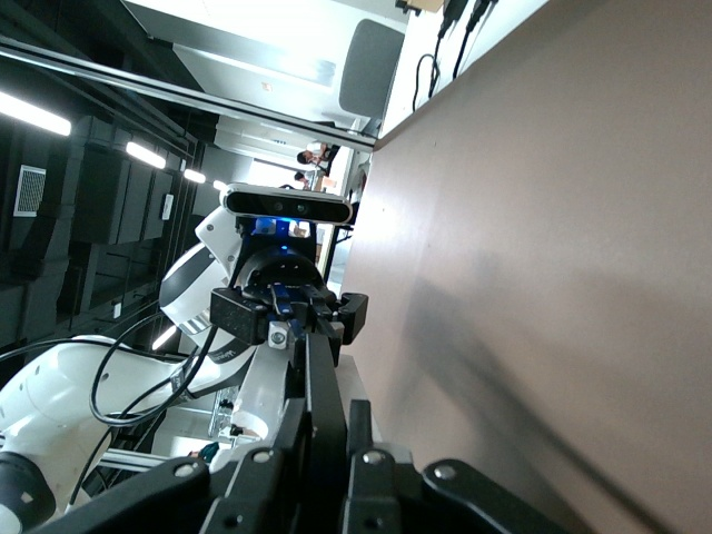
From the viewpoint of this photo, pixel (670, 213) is 8.7 inches away.
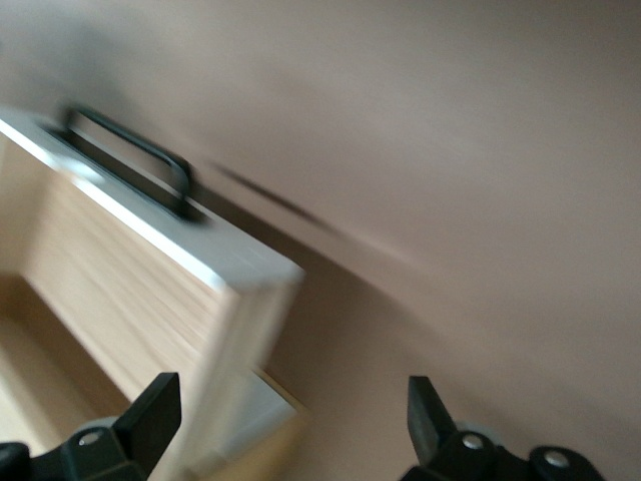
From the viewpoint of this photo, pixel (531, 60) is 11.2 inches away.
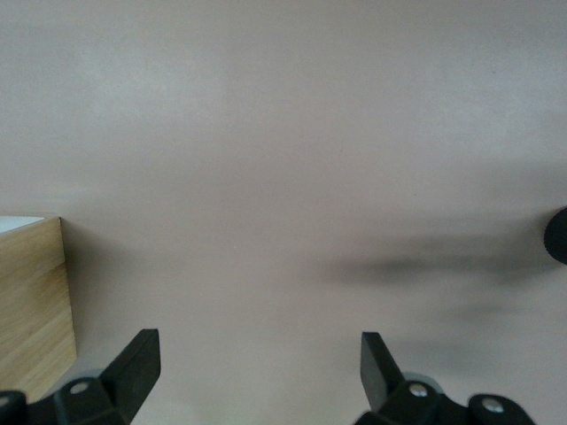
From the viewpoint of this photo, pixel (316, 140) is 19.6 inches away.
